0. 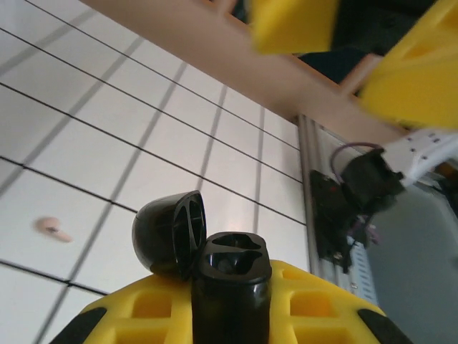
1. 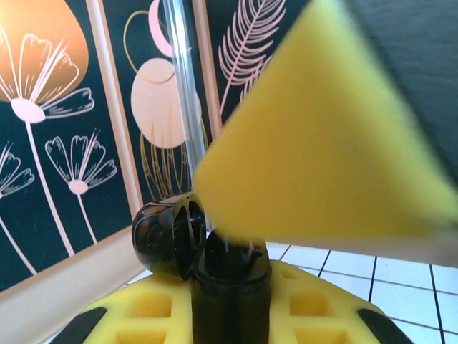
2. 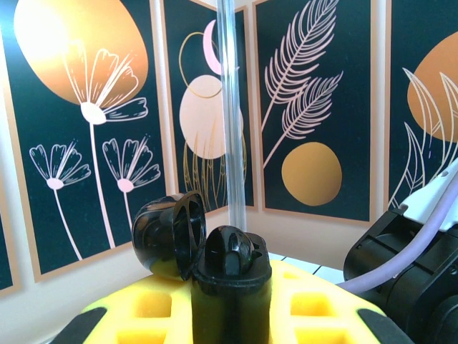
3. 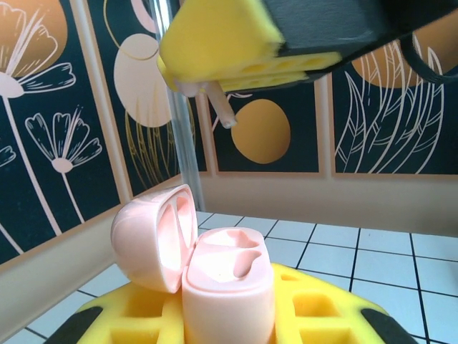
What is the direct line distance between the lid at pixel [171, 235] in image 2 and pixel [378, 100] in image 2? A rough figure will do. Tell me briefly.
Just about 72 cm.
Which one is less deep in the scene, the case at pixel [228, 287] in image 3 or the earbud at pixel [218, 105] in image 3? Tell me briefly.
The case, I think.
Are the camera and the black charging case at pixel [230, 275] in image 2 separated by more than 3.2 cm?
Yes.
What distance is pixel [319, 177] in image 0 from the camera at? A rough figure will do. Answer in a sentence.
Its depth is about 58 cm.
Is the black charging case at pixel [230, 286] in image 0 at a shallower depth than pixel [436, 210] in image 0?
Yes.
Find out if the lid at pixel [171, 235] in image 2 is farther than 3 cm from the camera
Yes.
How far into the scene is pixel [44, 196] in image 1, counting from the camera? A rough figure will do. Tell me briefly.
Estimated at 54 cm.
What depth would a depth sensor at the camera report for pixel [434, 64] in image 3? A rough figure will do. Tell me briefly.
54 cm or so.
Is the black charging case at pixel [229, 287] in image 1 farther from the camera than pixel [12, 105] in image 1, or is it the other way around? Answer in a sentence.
Pixel [12, 105] in image 1 lies farther out.
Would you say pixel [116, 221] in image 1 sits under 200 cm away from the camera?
Yes.
